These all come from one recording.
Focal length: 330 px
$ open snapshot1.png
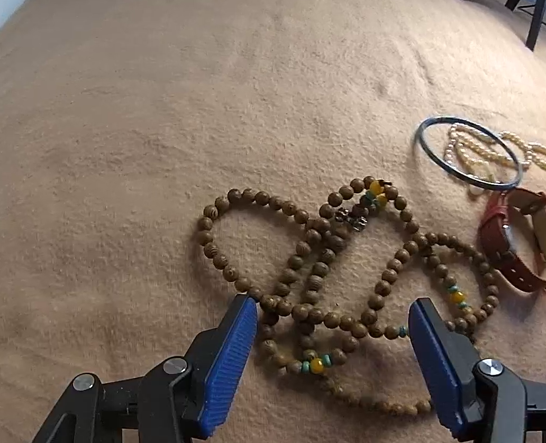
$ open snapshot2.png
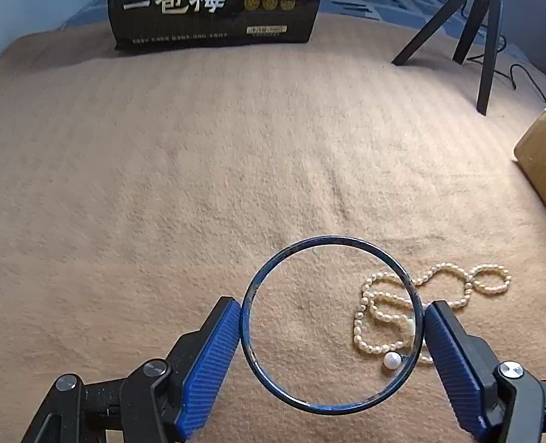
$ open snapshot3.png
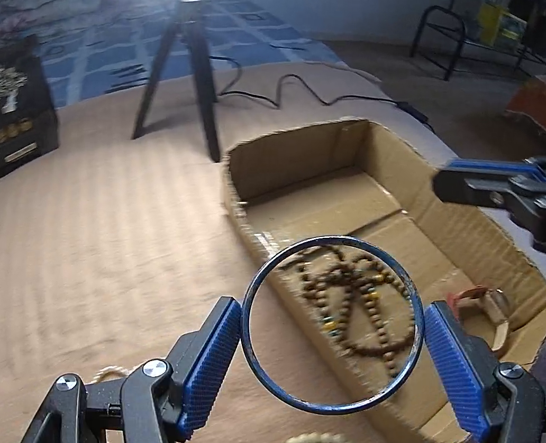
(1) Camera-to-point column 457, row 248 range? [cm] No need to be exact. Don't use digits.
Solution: twenty-six centimetres
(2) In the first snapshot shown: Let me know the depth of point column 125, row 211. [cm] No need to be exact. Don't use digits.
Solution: fourteen centimetres
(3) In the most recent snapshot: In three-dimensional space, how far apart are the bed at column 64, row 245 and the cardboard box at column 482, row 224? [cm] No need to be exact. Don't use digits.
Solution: thirty-seven centimetres
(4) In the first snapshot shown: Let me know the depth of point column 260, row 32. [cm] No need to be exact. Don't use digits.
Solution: twenty-one centimetres
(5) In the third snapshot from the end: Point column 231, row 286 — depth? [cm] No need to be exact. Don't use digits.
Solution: thirteen centimetres
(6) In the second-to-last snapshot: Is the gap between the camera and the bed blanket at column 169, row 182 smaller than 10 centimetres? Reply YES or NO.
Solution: NO
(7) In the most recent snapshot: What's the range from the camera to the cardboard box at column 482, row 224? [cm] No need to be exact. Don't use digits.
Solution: twenty-three centimetres
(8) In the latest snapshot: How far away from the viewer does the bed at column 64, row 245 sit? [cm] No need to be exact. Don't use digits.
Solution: twenty-six centimetres
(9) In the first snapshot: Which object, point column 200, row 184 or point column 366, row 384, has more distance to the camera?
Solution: point column 200, row 184
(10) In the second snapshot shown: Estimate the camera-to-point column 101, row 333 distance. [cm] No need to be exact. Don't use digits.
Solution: fifteen centimetres
